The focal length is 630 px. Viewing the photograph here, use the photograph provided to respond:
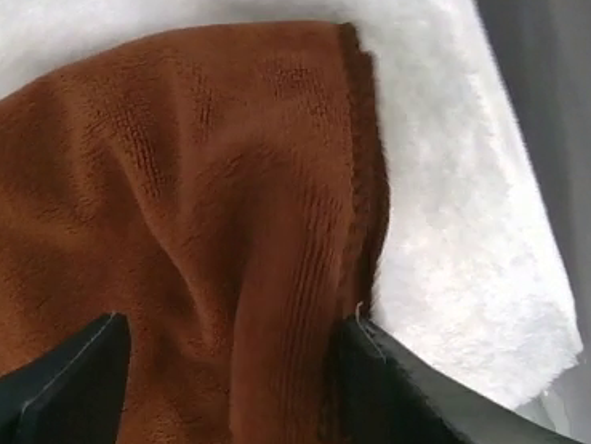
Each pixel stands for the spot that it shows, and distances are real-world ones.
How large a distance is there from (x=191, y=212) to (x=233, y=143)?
0.02m

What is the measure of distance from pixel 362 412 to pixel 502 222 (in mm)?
92

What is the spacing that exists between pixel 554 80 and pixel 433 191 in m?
0.05

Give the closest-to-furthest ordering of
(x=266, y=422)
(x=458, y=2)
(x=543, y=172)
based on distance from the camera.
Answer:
(x=266, y=422)
(x=458, y=2)
(x=543, y=172)

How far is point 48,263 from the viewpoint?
16.9 cm

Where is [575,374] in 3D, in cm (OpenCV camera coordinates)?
(11.3, 6.2, 26.1)

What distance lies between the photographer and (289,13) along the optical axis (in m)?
0.17

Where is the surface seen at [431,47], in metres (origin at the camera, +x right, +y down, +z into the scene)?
(0.037, -0.047, 0.177)

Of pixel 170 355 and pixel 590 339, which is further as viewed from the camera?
pixel 590 339

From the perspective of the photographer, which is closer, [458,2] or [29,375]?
[29,375]

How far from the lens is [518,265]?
7.95 inches

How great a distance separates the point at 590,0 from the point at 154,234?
0.414 feet

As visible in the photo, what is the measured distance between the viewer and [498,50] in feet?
0.64

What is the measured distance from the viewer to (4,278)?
16.5cm

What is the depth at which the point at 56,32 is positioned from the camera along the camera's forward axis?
16.7 centimetres

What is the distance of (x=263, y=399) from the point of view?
149 mm

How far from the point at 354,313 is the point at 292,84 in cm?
5.8

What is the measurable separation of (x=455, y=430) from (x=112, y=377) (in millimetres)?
77

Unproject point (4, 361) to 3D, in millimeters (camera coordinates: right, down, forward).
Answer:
(-81, 39, 167)

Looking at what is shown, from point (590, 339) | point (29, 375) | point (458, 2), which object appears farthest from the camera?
point (590, 339)

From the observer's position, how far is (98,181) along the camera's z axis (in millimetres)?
165

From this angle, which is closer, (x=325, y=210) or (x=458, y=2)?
(x=325, y=210)

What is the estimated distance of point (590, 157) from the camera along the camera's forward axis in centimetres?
19.0
